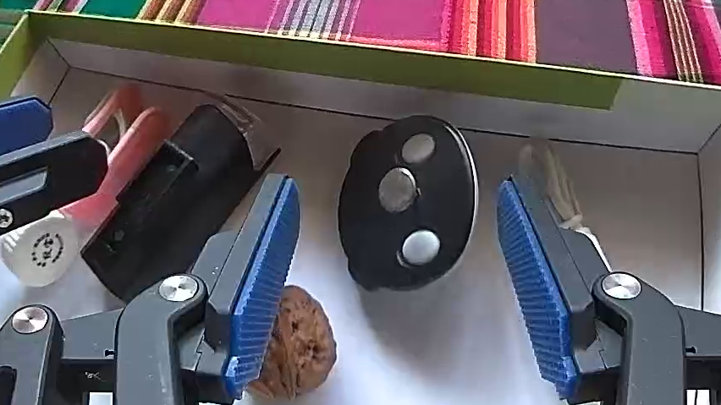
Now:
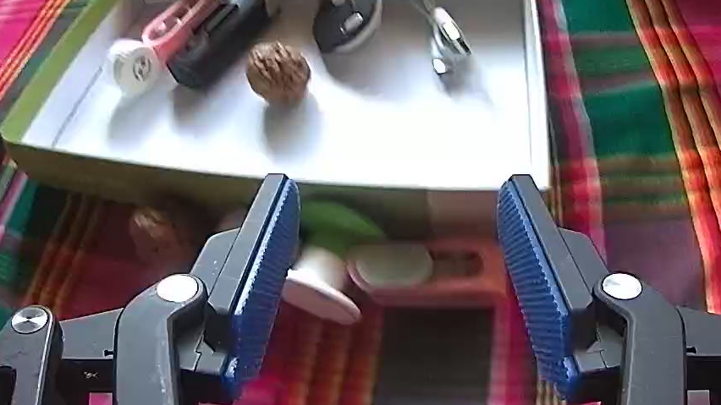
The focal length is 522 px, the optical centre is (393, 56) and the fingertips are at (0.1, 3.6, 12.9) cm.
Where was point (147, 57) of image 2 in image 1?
[56, 232]
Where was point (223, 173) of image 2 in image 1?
out of view
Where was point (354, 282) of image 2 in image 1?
out of view
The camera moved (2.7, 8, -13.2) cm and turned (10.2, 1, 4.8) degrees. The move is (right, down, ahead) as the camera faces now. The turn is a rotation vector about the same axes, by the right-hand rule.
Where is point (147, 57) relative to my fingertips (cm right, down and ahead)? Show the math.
Same point in image 1: (56, 232)
Lens distortion: too large to triangulate
Depth by eye ≈ 24.1 cm
Right of the camera ≈ -12.3 cm
Down from the camera ≈ 0.0 cm
From the fingertips = (right, down, depth) − fingertips = (-12.3, 0.0, 24.1) − (0.1, 3.6, 12.9) = (-12.4, -3.6, 11.2) cm
Would closing now pinch that exact spot? no
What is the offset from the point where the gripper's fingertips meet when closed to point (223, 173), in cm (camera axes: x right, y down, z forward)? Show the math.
Same point in image 1: out of view, so can't triangulate
Depth by eye ≈ 16.1 cm
Right of the camera ≈ -5.5 cm
Down from the camera ≈ 3.8 cm
From the fingertips = (right, down, depth) − fingertips = (-5.5, 3.8, 16.1) − (0.1, 3.6, 12.9) = (-5.6, 0.2, 3.2) cm
Would closing now pinch that exact spot? no
